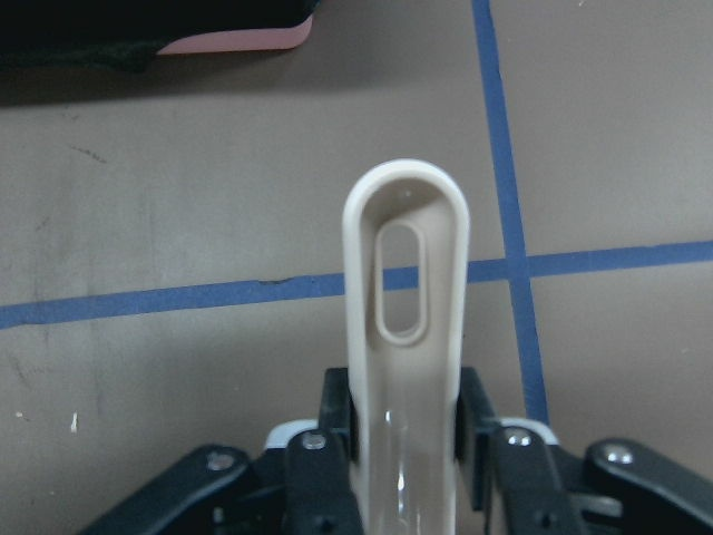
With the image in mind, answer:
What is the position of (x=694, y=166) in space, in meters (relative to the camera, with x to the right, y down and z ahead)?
(0.159, -0.048, 0.250)

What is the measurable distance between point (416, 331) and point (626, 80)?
0.18 metres

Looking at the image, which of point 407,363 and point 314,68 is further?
point 314,68

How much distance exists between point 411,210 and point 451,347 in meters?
0.04

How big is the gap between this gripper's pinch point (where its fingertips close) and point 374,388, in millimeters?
9

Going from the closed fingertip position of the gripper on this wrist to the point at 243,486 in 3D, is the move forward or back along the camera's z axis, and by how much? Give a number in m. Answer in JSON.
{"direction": "back", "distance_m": 0.057}

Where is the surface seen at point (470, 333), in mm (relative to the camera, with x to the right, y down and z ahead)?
(47, 30, 234)

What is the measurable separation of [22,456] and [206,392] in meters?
0.08

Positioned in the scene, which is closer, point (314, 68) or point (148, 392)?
point (148, 392)

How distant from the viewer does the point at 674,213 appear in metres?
0.25

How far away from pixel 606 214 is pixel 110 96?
23.6 centimetres

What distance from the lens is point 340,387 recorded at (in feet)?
0.47

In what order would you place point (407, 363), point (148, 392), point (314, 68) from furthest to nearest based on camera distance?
point (314, 68), point (148, 392), point (407, 363)

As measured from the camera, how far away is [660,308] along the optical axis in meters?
0.24

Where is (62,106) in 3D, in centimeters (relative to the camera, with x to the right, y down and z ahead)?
(-13.7, -7.3, 23.6)

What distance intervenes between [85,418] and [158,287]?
2.48 inches

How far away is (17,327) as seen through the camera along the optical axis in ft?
0.73

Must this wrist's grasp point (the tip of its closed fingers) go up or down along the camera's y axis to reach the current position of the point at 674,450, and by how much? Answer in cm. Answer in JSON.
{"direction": "down", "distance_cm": 4.4}

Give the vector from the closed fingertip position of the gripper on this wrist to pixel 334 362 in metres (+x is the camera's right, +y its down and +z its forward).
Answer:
(-0.025, 0.004, 0.070)

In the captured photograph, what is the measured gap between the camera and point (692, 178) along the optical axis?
0.819 ft

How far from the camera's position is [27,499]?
0.707ft

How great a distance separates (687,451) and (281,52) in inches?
10.29

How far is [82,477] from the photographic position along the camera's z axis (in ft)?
0.71

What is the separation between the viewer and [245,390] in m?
0.23

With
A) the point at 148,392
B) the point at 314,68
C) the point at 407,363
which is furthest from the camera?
the point at 314,68

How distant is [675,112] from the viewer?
25.3cm

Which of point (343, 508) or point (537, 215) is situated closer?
point (343, 508)
